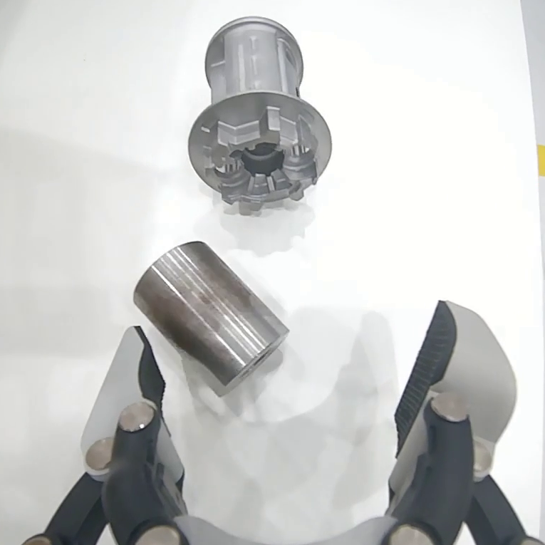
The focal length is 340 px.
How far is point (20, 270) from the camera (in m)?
0.158
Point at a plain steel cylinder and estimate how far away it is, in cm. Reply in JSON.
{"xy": [209, 338], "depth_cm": 12.4}
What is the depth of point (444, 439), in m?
0.076
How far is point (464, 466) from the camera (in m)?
0.072
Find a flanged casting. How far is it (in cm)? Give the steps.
Pixel: (258, 140)
Edge pixels: (188, 138), (300, 97)
Size in the image = √((300 - 188)² + (138 - 97)²) = 119 px
Physical size ≈ 4.6 cm
Distance = focal length · physical size / size in the image = 340 · 4.6 / 119 = 13.1 cm
